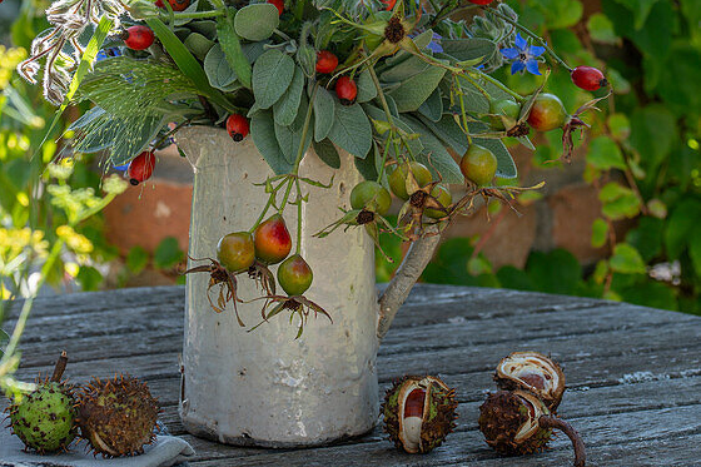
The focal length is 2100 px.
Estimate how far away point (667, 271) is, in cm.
181.5
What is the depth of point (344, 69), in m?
1.142
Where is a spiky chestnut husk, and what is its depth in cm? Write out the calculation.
Position in the image: (523, 425)
Opposite edges: (481, 410), (582, 447)
Size in the image = √((582 - 481)² + (447 - 410)²) = 108 px
True size ≈ 6.0 cm
Distance = focal length · true size / size in the image = 2100 · 6.0 / 108 = 116.7 cm
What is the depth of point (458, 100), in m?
1.202
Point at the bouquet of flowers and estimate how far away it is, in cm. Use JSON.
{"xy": [309, 5], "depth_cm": 117.3}
